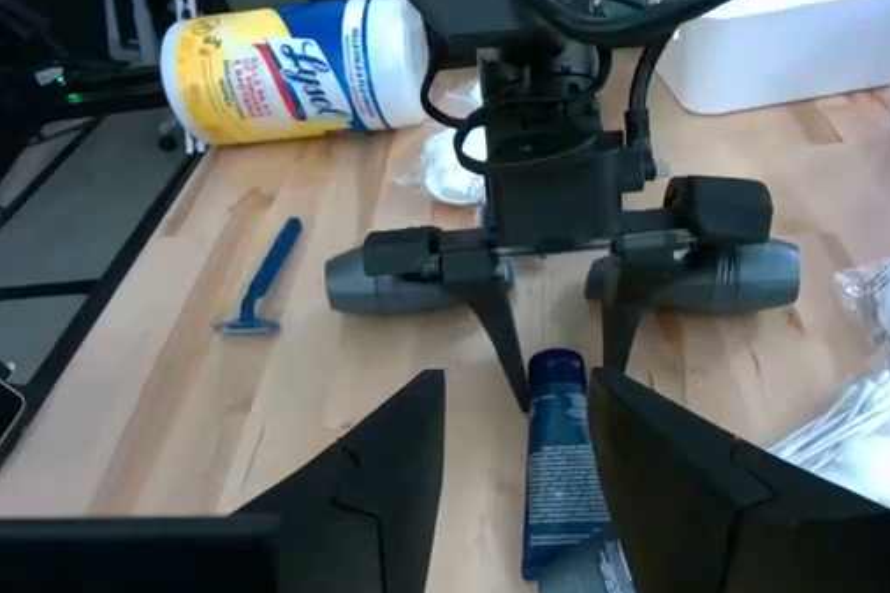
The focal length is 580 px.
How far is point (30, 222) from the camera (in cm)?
214.1
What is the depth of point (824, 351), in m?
0.297
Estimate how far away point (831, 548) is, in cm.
4.7
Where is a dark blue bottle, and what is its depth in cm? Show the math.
Pixel: (565, 516)
Edge pixels: (564, 551), (571, 350)
Size in pixels = √((571 - 564)² + (551 - 350)²) = 201 px
True size ≈ 9.3 cm
Depth = focal length × true size / size in pixels = 580 × 9.3 / 201 = 26.8 cm
